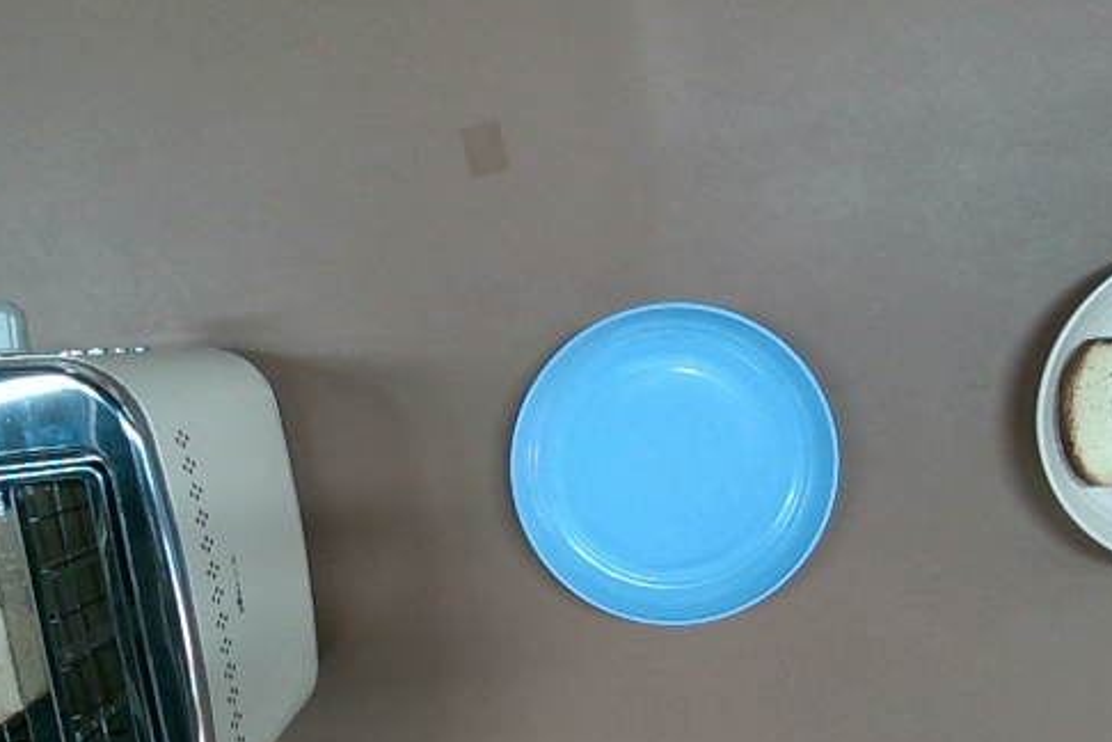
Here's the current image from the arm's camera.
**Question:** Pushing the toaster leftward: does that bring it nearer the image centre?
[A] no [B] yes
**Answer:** [A]

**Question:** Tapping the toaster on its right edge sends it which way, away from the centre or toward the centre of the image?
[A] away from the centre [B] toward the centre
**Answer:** [A]

